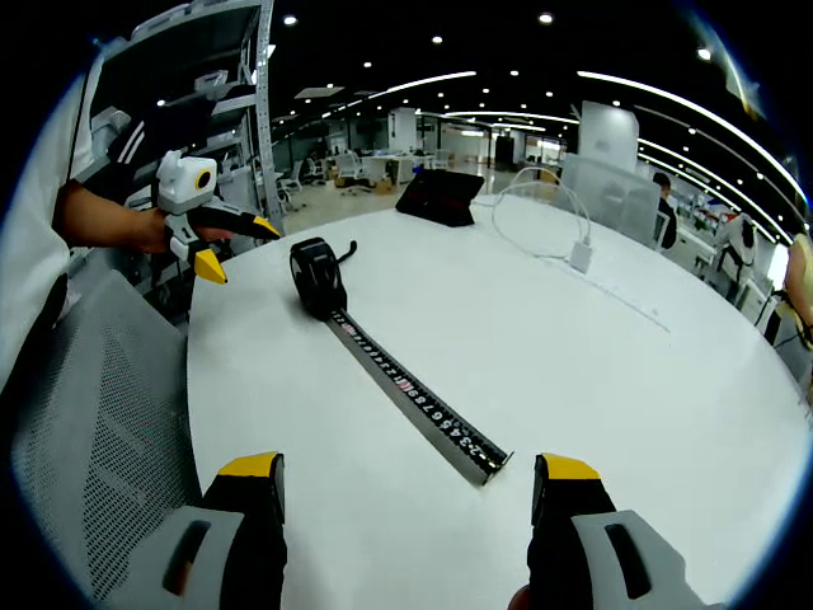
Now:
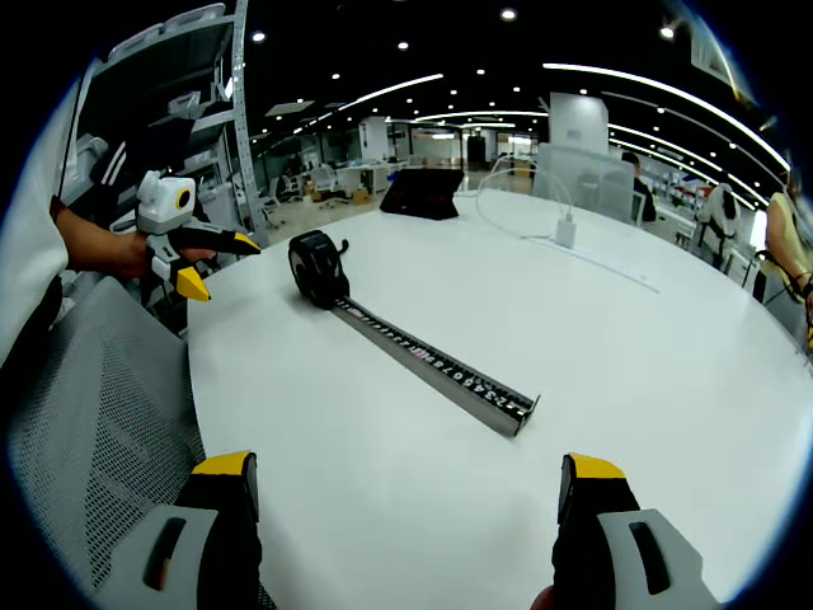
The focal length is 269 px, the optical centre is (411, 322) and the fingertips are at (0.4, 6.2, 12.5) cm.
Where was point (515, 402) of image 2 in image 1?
[488, 453]
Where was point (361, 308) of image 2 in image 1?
[355, 324]
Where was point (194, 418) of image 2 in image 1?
[186, 409]
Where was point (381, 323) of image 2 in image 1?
[372, 345]
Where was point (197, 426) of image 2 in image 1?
[188, 418]
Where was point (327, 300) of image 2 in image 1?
[323, 312]
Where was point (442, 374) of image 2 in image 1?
[422, 411]
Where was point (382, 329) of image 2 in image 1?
[372, 353]
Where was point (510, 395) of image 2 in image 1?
[484, 445]
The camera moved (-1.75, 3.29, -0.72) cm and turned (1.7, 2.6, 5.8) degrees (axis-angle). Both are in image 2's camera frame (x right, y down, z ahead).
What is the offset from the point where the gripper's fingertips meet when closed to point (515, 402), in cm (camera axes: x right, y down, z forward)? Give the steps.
Same point in image 1: (488, 453)
Lens distortion: too large to triangulate
Estimated depth ≈ 17.0 cm
Right of the camera ≈ 7.2 cm
Down from the camera ≈ 5.5 cm
From the fingertips = (right, down, depth) - fingertips = (7.2, 5.5, 17.0) - (0.4, 6.2, 12.5) = (6.8, -0.7, 4.5) cm
Between the fingers? no
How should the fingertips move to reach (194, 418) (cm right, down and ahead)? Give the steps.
Same point in image 1: (186, 409)
Lens distortion: too large to triangulate
Estimated depth ≈ 18.8 cm
Right of the camera ≈ -21.2 cm
Down from the camera ≈ 9.4 cm
From the fingertips = (right, down, depth) - fingertips = (-21.2, 9.4, 18.8) - (0.4, 6.2, 12.5) = (-21.6, 3.2, 6.3) cm
Between the fingers? no
